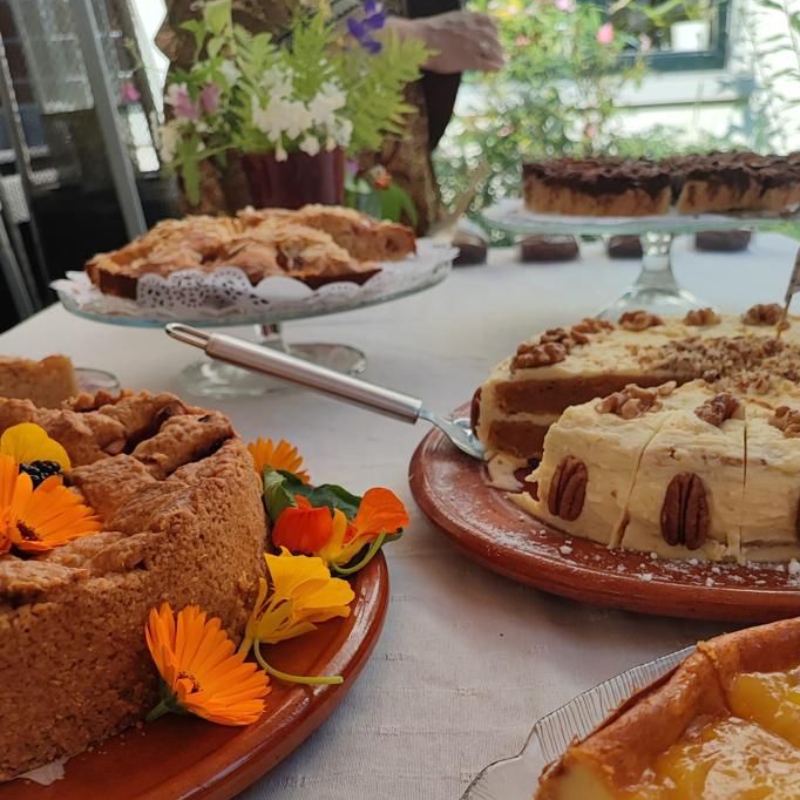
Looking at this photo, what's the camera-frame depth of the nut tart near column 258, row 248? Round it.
The depth is 104 centimetres.
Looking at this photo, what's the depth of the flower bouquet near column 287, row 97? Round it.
The depth is 118 centimetres.
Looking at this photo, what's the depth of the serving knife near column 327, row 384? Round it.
The depth is 85 centimetres.
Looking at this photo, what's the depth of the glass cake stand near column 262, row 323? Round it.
The depth is 99 centimetres.
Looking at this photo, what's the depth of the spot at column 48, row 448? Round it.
The depth is 70 centimetres.
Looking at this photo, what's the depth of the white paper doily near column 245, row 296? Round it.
The depth is 98 centimetres.
